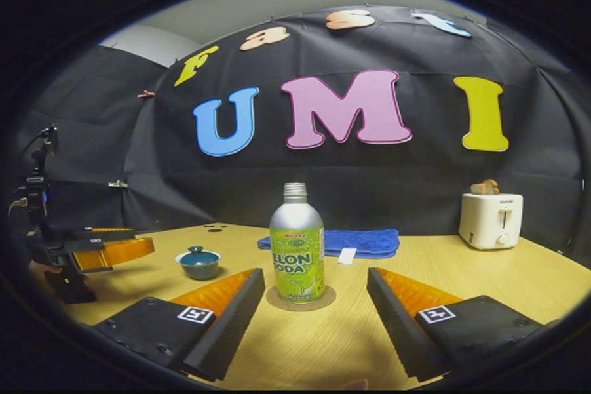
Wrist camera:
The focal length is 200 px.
1. Should a centred tool travel away from or towards the left side of the frame to grab the lid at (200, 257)?
Towards
2. The lid would end up on which side, left or right, if the picture were turned through 180°?
Right
